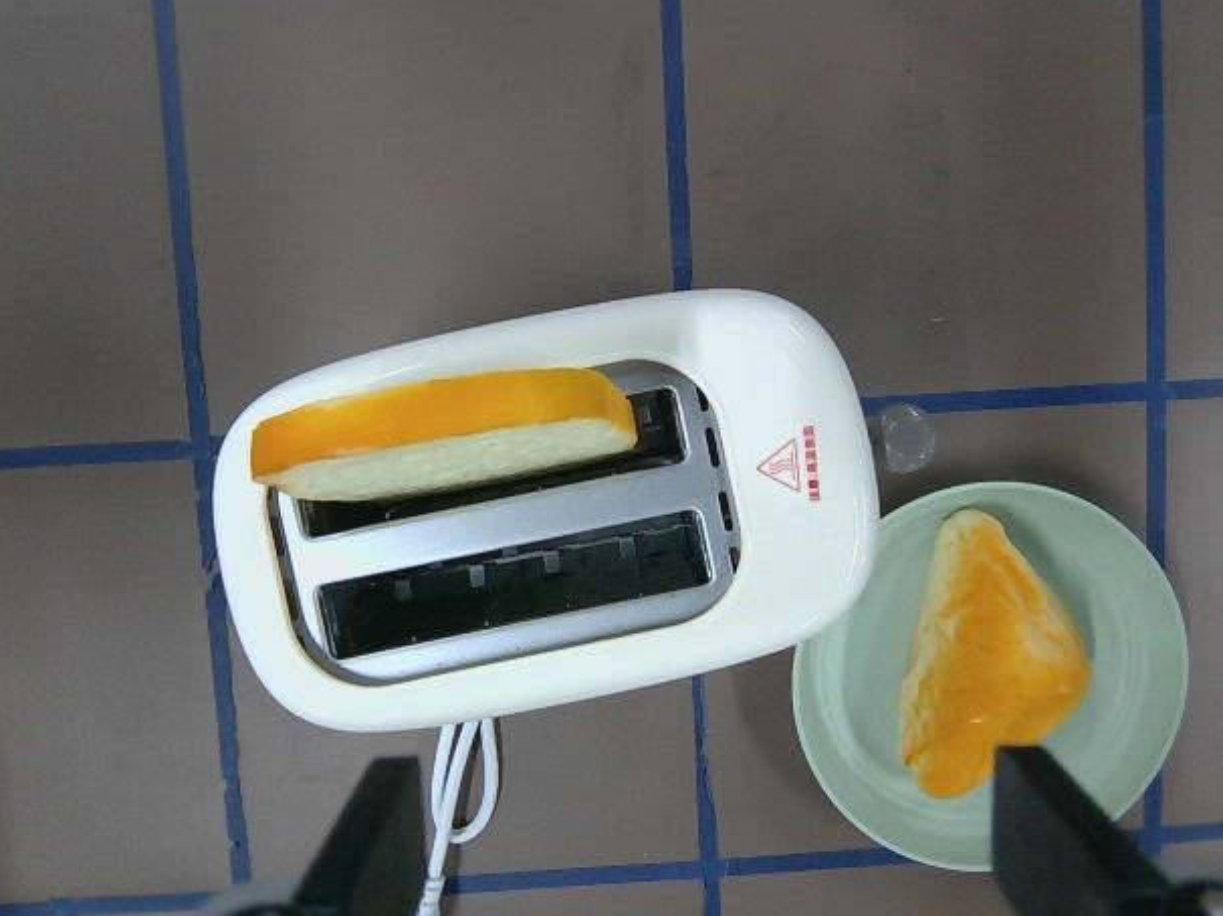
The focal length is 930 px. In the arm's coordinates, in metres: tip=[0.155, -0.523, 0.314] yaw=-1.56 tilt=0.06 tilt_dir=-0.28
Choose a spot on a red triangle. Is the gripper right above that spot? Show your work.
Red triangle: at (788, 463)
Where the gripper would land: (661, 588)
Offset right in the picture ≈ 0.041 m
Offset up in the picture ≈ 0.043 m
Picture right, in the arm's axes = (cos(yaw), sin(yaw)) = (cos(-1.56), sin(-1.56)) = (0.011, -1.000)
Picture up, in the arm's axes = (-sin(yaw), cos(yaw)) = (1.000, 0.011)
Move = offset right · picture right + offset up · picture up = 0.041 · (0.011, -1.000) + 0.043 · (1.000, 0.011) = (0.043, -0.041) m
Target = tip + move = (0.155, -0.523) + (0.043, -0.041) = (0.198, -0.564) m
Distance to move = √(0.043² + (-0.041)²) = 0.059 m
Lined up (within 0.02 m)? 0.059 ≥ 0.02, so no
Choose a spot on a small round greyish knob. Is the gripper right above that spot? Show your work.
Small round greyish knob: at (905, 434)
Where the gripper would land: (661, 588)
Offset right in the picture ≈ 0.130 m
Offset up in the picture ≈ 0.045 m
Picture right, in the arm's axes = (cos(yaw), sin(yaw)) = (cos(-1.56), sin(-1.56)) = (0.011, -1.000)
Picture up, in the arm's axes = (-sin(yaw), cos(yaw)) = (1.000, 0.011)
Move = offset right · picture right + offset up · picture up = 0.130 · (0.011, -1.000) + 0.045 · (1.000, 0.011) = (0.046, -0.130) m
Target = tip + move = (0.155, -0.523) + (0.046, -0.130) = (0.201, -0.653) m
Distance to move = √(0.046² + (-0.130)²) = 0.138 m
Lined up (within 0.02 m)? 0.138 ≥ 0.02, so no
